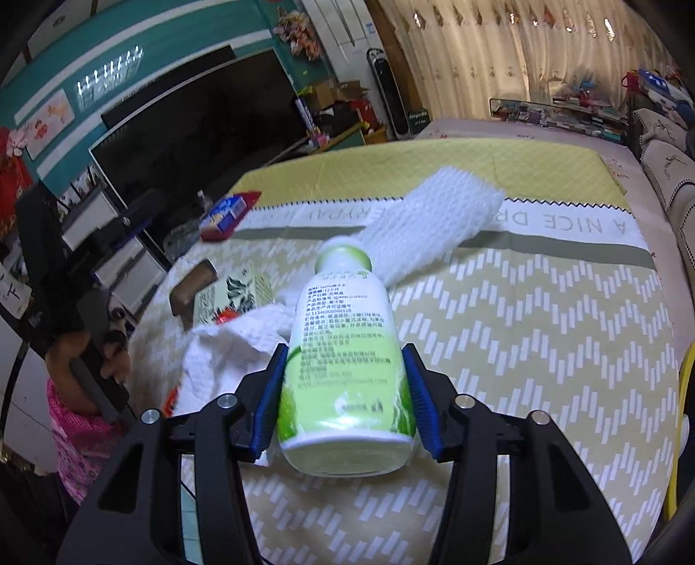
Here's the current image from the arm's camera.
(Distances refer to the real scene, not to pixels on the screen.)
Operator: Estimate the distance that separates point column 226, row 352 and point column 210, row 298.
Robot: Approximately 0.126 m.
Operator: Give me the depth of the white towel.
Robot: It's about 0.127 m away.
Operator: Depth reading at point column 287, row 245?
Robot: It's roughly 0.296 m from the lens.
